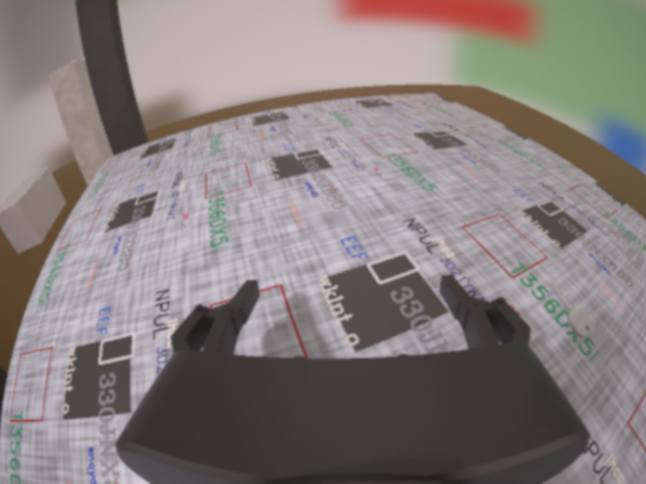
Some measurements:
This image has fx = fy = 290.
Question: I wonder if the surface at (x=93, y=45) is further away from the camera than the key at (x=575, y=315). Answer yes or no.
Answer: yes

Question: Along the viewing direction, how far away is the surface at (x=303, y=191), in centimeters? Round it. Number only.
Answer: 30

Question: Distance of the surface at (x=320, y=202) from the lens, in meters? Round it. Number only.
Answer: 0.28

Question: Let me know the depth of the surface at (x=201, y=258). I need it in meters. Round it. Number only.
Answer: 0.23

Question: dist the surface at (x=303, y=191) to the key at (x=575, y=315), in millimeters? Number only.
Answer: 277

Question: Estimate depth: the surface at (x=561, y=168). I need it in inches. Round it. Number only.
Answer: 13

